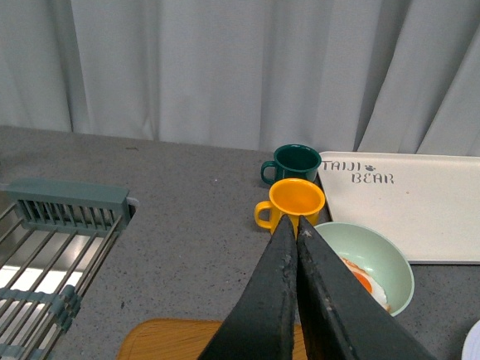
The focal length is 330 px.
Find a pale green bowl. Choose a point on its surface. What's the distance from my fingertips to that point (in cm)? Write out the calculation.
Where the fingertips would meet: pixel (291, 225), depth ~ 10.2 cm
Pale green bowl: pixel (355, 243), depth ~ 42.6 cm
Forward = object depth - fingertip depth = 42.6 - 10.2 = 32.4 cm
Right of the fingertips ~ 11.5 cm
Down from the fingertips ~ 8.2 cm
Distance = sqrt(forward**2 + right**2 + down**2) = sqrt(32.4**2 + 11.5**2 + 8.2**2) = 35.3 cm
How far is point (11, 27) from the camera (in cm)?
57.5
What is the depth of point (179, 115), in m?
0.652
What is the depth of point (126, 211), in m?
0.532
